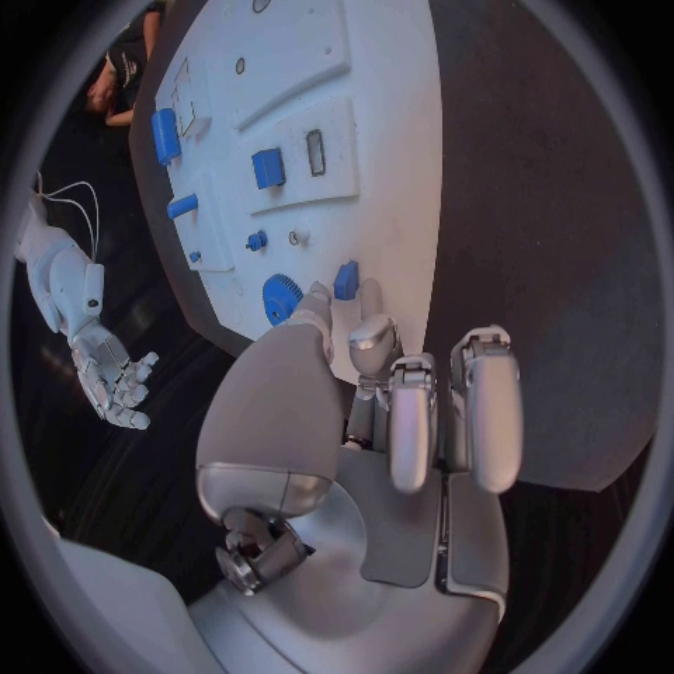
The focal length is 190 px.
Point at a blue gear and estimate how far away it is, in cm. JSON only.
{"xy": [281, 295], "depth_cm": 18.8}
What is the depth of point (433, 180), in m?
0.088
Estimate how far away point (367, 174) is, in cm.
10.3
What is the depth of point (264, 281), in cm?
21.5
